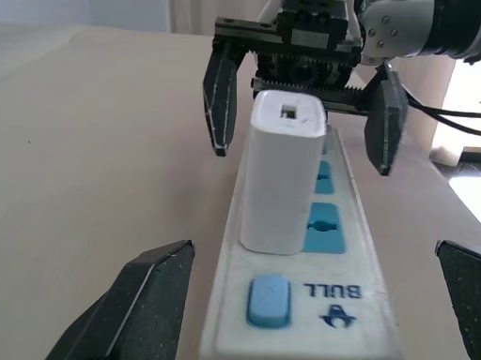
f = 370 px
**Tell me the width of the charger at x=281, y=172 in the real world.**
22 millimeters.

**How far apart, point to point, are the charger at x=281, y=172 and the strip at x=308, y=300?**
40 millimeters.

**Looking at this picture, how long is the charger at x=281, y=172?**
57 millimeters.

